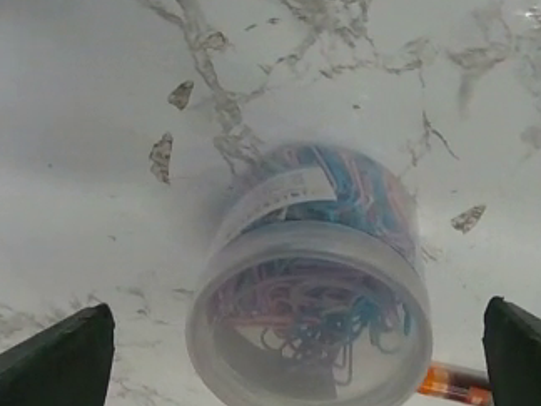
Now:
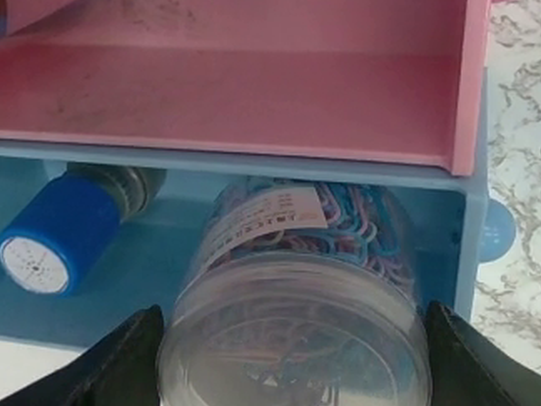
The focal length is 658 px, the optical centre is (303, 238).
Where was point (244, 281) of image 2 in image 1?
moved
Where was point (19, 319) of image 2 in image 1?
out of view
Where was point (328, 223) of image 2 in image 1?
moved
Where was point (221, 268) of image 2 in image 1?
moved
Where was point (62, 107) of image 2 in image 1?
out of view
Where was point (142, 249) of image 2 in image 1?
out of view
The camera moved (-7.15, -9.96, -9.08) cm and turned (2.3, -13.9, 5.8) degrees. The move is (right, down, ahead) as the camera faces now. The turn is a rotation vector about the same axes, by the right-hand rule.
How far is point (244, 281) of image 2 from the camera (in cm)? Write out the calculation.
Match in image 1: it moved, so can't triangulate
Depth ≈ 12.7 cm
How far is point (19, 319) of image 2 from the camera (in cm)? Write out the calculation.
Match in image 1: out of view, so can't triangulate
Depth ≈ 21.8 cm
